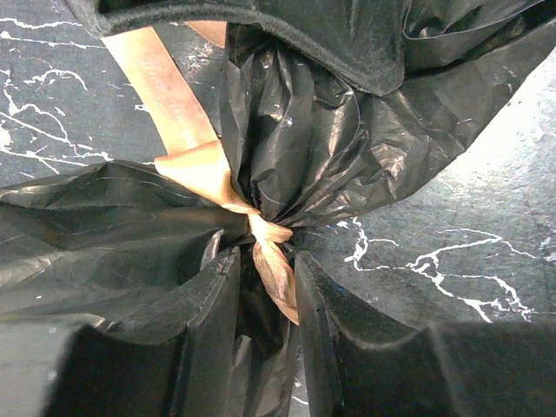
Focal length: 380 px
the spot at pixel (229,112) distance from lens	5.0 inches
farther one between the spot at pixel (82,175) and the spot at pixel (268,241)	The spot at pixel (82,175)
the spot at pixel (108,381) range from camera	1.7 inches
